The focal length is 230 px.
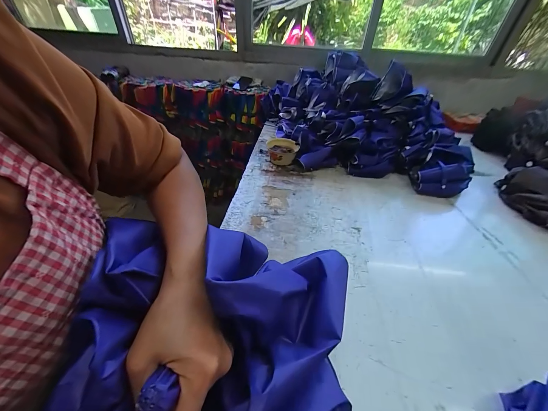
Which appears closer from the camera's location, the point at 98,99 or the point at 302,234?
the point at 98,99

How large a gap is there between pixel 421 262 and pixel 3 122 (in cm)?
75.3

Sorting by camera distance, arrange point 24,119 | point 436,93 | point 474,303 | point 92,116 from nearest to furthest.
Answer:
1. point 24,119
2. point 92,116
3. point 474,303
4. point 436,93

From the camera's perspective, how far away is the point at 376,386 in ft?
1.323

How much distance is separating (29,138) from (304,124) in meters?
1.019

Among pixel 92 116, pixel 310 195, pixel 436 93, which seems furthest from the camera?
pixel 436 93

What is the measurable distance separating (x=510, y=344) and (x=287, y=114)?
112.0 centimetres

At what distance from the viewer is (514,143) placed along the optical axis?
1056 millimetres

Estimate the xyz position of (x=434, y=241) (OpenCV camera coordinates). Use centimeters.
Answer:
(46.3, 10.5, 66.5)

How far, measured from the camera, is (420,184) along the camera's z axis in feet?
2.721

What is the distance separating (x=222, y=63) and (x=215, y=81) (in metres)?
0.111

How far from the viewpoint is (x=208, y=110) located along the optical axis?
1.437 metres

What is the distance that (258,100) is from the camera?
53.64 inches

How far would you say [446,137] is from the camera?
0.890 metres

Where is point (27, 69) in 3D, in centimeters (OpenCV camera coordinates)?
(-15.0, -8.3, 14.0)

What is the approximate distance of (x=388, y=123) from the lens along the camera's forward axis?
3.076ft

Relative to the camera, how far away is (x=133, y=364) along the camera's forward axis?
0.529ft

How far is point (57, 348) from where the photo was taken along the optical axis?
163 millimetres

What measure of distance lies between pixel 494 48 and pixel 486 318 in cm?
155.3

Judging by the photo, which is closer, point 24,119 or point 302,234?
point 24,119

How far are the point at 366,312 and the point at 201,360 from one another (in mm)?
442

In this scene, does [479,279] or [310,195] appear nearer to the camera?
[479,279]

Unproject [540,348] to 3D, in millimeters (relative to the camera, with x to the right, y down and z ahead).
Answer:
(532, 287, 461)
